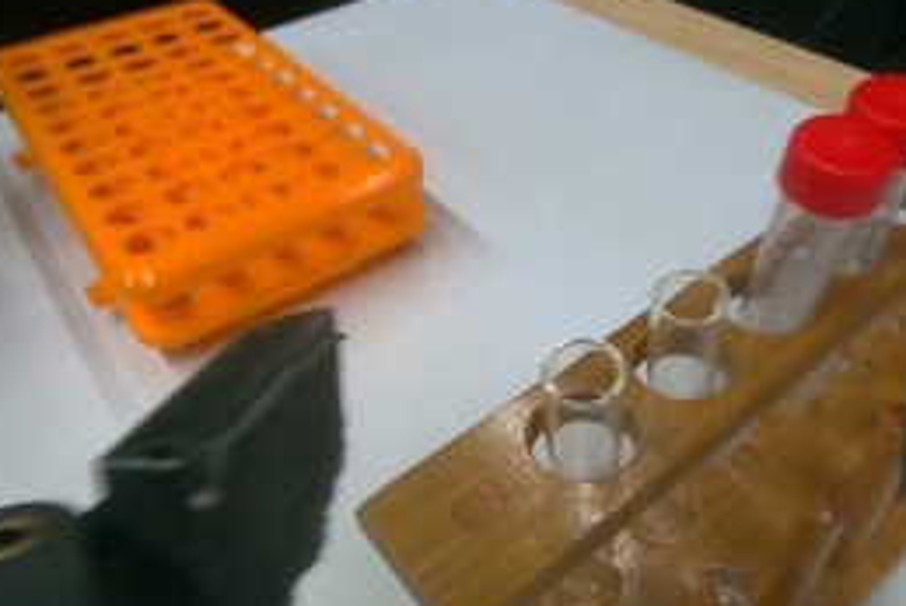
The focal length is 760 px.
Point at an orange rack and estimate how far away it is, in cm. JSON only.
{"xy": [232, 183], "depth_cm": 30.1}
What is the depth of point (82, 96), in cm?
35.7
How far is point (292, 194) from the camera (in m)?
0.293
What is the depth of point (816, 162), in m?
0.142
